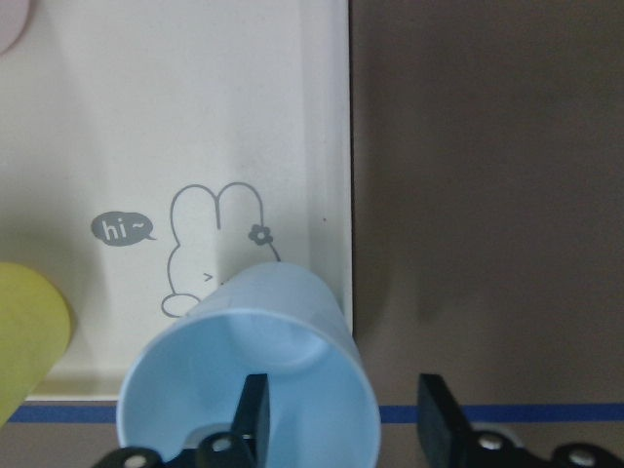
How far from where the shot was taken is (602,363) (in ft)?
0.70

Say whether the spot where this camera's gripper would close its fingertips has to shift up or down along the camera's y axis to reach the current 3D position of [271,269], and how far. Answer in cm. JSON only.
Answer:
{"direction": "up", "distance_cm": 4.3}

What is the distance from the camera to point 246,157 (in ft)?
0.64

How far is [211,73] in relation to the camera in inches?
7.40

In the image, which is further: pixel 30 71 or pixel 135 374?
pixel 30 71

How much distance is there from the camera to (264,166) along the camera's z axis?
0.20 meters

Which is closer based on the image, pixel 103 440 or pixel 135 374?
pixel 135 374

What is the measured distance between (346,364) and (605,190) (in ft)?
0.44

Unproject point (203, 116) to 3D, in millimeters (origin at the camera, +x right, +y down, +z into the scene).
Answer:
(-47, -51, 192)

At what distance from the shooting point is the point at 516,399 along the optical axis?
0.22 meters

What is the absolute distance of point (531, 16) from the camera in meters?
0.18

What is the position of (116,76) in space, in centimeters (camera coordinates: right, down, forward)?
(-8.3, -6.7, 18.9)

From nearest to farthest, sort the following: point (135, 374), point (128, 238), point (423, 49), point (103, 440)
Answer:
point (135, 374) < point (423, 49) < point (128, 238) < point (103, 440)

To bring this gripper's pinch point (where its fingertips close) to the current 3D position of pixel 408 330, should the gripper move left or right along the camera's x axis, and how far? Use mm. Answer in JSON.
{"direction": "right", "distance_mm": 32}

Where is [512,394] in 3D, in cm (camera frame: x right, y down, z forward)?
(9.6, 7.7, 21.9)

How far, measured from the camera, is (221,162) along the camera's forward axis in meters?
0.20

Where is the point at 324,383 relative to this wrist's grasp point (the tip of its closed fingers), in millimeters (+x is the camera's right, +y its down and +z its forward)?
(-8, 5, 32)

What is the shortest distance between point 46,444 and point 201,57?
21.1cm

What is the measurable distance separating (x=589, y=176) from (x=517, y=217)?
0.112ft

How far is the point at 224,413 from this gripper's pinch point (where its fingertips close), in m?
0.05

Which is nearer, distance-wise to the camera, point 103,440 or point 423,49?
point 423,49

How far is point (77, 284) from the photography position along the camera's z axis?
0.694ft

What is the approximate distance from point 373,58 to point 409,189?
0.06m

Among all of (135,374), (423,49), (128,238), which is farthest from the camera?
(128,238)

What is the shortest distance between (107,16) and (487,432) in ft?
0.66

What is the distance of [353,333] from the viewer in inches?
8.45
